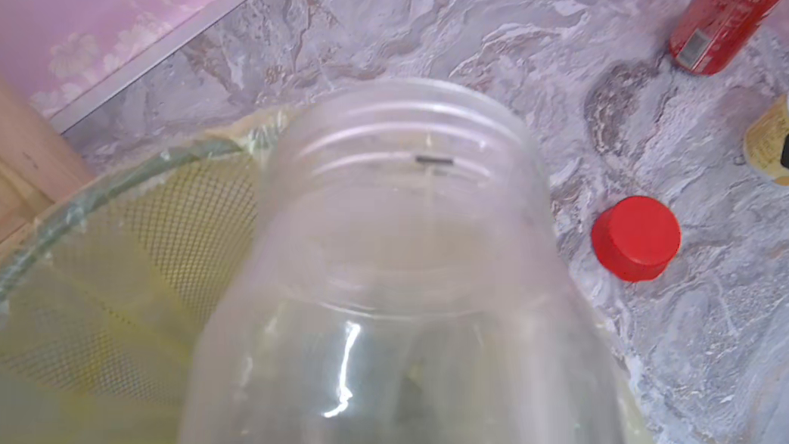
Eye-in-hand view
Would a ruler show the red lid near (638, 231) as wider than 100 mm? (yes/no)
No.
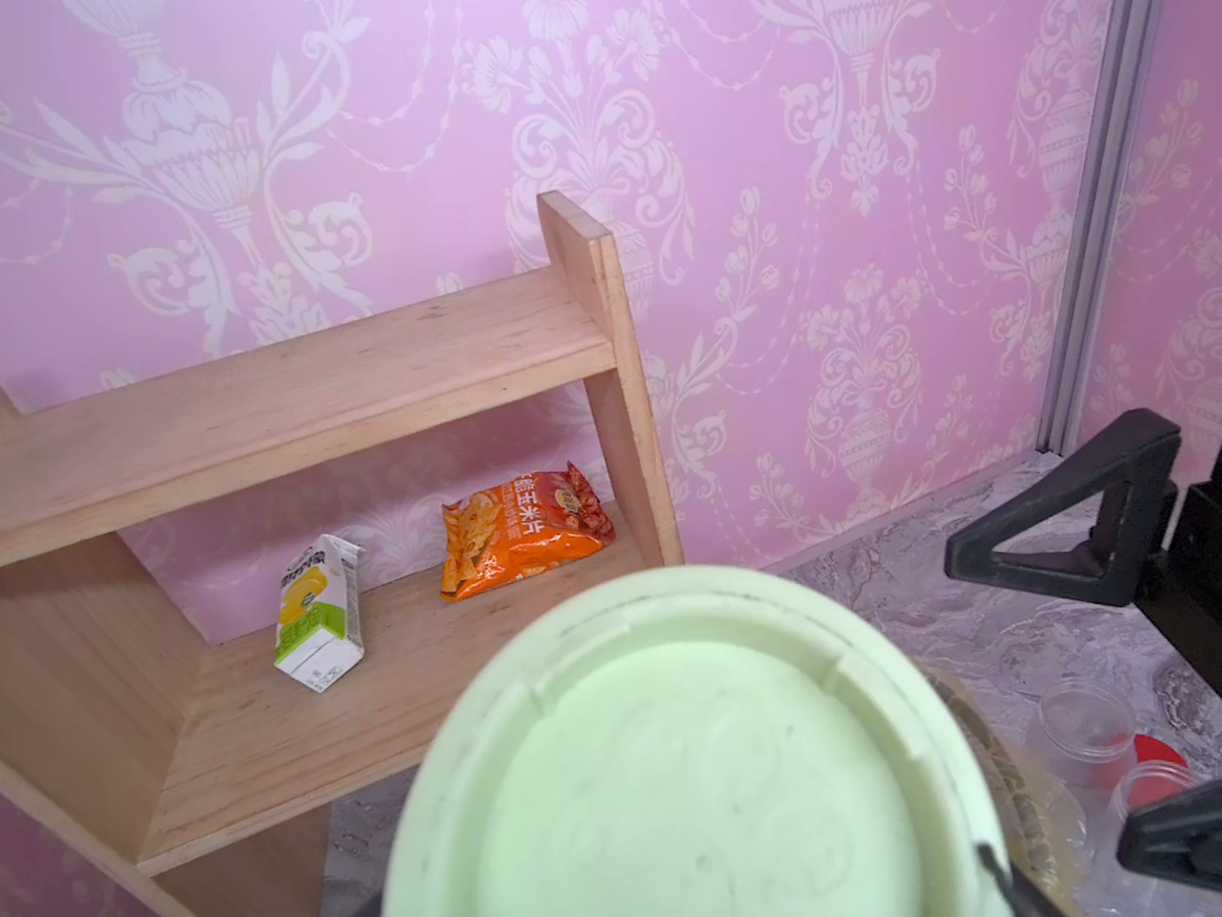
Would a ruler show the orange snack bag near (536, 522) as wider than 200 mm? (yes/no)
No.
